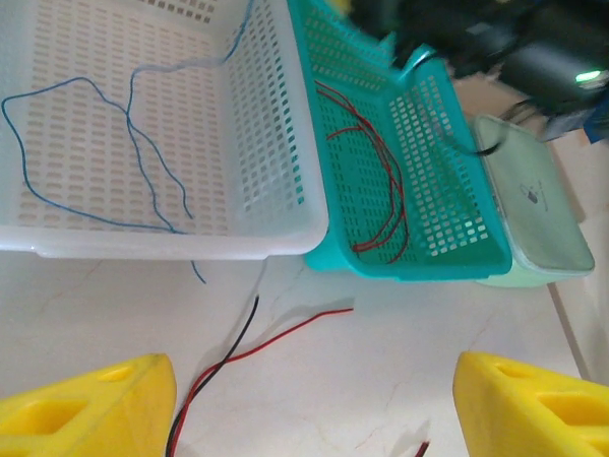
**What's nearer the camera in this picture, the spot at pixel (245, 214) or the spot at pixel (589, 255)? Answer in a sentence.**
The spot at pixel (245, 214) is in front.

**Quick one: depth of the spot at pixel (372, 371)? Answer in centimeters. Tell me briefly.**
Maybe 43.0 cm.

**How far is the spot at pixel (200, 307) from me, looking through this camera? Answer in centimeters. Tell me briefly.**
Estimated at 35.8 cm.

**For this image, determine the depth of the spot at pixel (541, 226). Answer in centimeters. Tell me briefly.**
58.2 cm or so.

**What is the direct line distance between the spot at pixel (589, 255) and the spot at pixel (541, 226)? Answer in centimeters. Tell me briefly.**
11.6 cm

